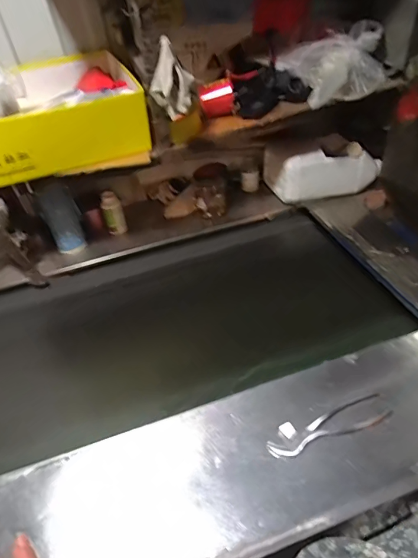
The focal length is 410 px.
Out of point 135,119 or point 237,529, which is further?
point 135,119

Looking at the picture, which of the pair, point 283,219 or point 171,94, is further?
point 283,219

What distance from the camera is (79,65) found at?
2.918 ft

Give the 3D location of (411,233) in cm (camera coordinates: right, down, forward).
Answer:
(50.7, -11.5, 103.8)

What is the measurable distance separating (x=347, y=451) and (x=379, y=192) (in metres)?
0.750

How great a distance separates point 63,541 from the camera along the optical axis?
0.546 metres

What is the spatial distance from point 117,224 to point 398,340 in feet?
2.286

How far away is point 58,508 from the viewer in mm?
573

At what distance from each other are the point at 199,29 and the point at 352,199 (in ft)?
1.909

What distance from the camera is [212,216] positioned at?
115.0cm

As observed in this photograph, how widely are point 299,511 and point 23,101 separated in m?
0.931

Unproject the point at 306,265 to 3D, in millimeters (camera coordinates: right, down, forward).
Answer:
(245, -35, 1038)

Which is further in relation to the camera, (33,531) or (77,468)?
(77,468)

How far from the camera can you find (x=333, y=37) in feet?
2.790

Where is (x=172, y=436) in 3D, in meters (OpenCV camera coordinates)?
(-0.057, 0.244, 0.641)

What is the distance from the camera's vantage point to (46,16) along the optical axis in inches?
33.33

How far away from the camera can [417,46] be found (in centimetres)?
83.7

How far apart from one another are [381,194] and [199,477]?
87.8 cm

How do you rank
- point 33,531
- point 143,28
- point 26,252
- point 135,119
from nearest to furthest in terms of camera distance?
point 33,531, point 143,28, point 135,119, point 26,252

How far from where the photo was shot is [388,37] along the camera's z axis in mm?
908

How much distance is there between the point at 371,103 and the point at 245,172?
355mm

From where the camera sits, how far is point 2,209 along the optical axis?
42.10 inches

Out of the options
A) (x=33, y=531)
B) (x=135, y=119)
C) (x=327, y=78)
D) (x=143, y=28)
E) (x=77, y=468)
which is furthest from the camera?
(x=327, y=78)
